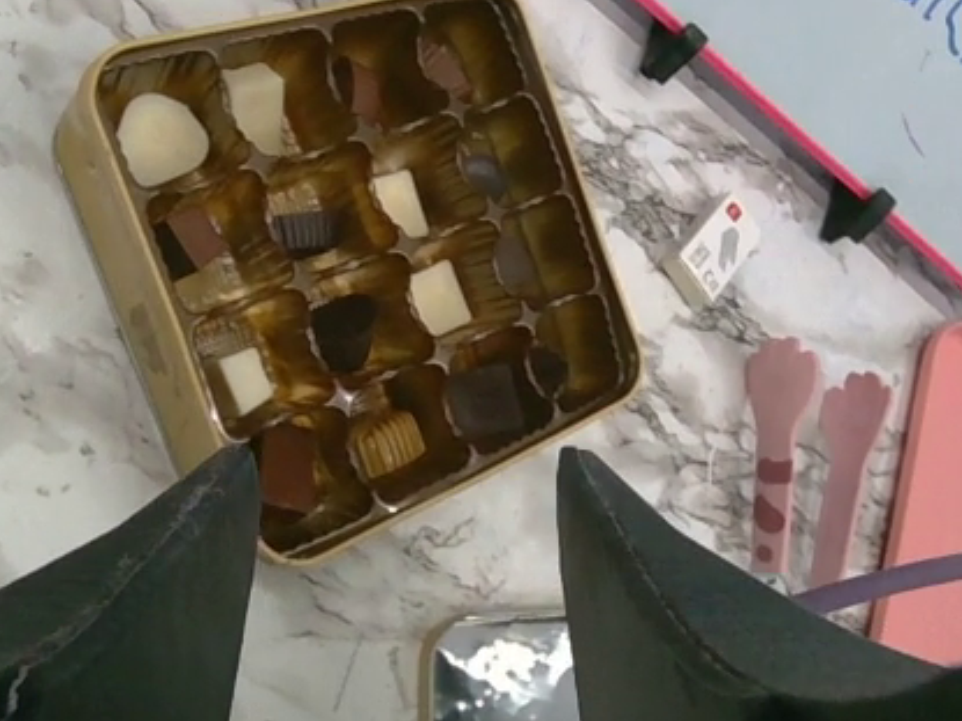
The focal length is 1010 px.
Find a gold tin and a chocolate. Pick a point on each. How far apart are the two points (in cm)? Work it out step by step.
Gold tin: pixel (86, 181), depth ≈ 34.2 cm
Chocolate: pixel (161, 137), depth ≈ 34.5 cm
Gap across the image ≈ 2.9 cm
Depth gap = 34.5 - 34.2 = 0.3 cm
Straight-line distance = sqrt(gap across the image^2 + depth gap^2) = sqrt(2.9^2 + 0.3^2) = 2.9 cm
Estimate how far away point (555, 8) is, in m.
0.487
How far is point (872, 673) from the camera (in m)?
0.070
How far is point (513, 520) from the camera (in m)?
0.445
